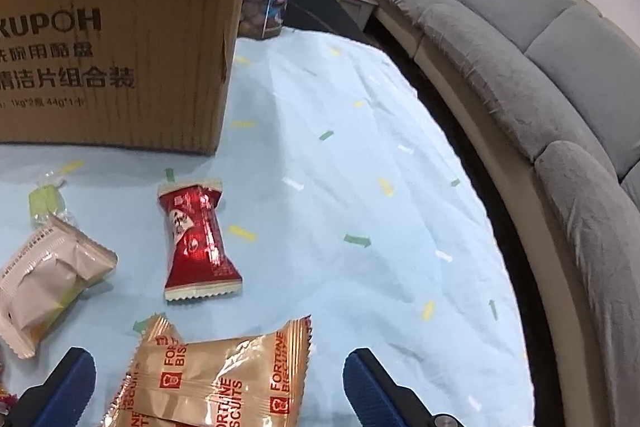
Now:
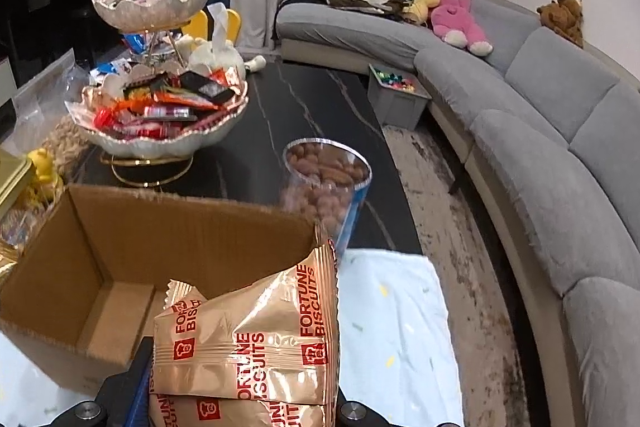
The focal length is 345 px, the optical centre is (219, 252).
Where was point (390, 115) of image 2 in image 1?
hidden
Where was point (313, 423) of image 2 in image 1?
on the gripper
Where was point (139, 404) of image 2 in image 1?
on the gripper
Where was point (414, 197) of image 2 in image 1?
hidden
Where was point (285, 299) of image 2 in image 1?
moved
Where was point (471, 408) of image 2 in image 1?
hidden
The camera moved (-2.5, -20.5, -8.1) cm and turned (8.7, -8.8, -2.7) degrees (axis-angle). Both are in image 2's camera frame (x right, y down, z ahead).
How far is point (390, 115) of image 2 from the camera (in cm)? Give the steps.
Same point in image 1: hidden, so can't triangulate
Depth ≈ 141.0 cm
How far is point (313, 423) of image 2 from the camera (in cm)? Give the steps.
Same point in image 1: it moves with the camera, so can't triangulate
Depth ≈ 6.6 cm
